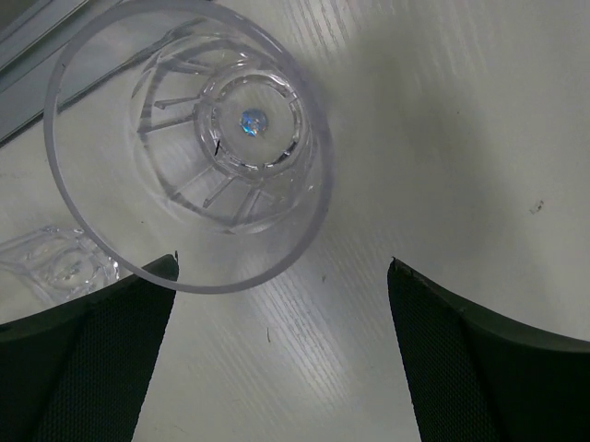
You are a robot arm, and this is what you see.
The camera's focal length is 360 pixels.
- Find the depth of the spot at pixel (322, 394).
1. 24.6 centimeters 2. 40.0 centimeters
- 1
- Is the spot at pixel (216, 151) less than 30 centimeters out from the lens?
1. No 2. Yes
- 2
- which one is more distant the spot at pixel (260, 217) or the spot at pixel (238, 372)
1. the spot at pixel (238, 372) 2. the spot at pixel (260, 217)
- 1
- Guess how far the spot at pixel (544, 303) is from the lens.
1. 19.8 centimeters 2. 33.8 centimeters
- 1
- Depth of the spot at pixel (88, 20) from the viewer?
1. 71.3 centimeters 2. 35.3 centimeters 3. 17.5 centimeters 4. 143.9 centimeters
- 3
